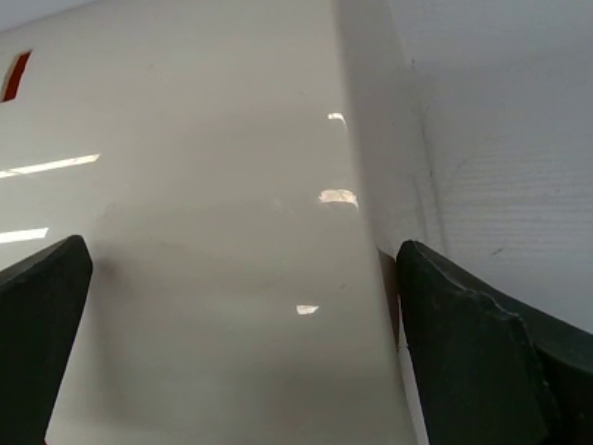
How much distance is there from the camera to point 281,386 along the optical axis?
13.8 cm

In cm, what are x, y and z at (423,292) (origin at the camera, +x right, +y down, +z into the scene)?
(2.8, 1.5, 13.0)

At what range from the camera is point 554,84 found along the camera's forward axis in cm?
35.1

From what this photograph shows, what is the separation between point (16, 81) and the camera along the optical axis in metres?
0.173

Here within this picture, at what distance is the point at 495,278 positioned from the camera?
1.171ft

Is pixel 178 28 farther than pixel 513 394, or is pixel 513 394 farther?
pixel 178 28

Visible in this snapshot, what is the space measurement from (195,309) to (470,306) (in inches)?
2.60

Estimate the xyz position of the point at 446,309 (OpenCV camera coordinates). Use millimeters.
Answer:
(29, 17, 114)

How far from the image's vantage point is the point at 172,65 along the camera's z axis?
5.95 inches

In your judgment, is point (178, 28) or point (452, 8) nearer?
point (178, 28)

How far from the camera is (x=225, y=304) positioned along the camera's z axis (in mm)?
137

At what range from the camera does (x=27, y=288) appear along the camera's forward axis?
0.110m

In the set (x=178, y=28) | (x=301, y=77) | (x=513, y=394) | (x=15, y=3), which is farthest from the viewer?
(x=15, y=3)

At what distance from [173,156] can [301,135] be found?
0.110ft

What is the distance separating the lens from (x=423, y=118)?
37.5 cm

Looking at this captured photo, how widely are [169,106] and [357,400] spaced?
8.5 centimetres

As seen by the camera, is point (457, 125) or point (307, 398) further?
point (457, 125)

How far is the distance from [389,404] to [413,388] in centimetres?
1.3

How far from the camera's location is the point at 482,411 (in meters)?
0.096

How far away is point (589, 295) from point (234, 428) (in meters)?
0.269

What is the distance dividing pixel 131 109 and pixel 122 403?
7.8cm

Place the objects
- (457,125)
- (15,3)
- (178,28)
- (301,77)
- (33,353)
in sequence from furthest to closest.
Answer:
(15,3) > (457,125) > (178,28) > (301,77) > (33,353)

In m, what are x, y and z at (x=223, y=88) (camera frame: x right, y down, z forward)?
(-0.018, -0.034, 0.142)
